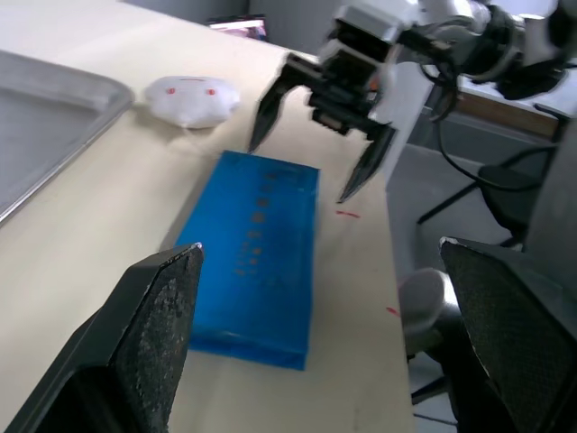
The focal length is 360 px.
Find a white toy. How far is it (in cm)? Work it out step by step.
Position in the image: (195, 103)
Endpoints: (148, 102), (239, 102)
Size in the image = 239 - 148 = 91 px
Real size ≈ 9.0 cm
Depth = focal length × real size / size in the image = 360 × 9.0 / 91 = 35.6 cm
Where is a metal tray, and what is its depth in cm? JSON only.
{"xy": [57, 107], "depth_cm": 34.2}
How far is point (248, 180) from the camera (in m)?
0.272
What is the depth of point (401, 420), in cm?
17.6
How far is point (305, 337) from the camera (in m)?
0.181
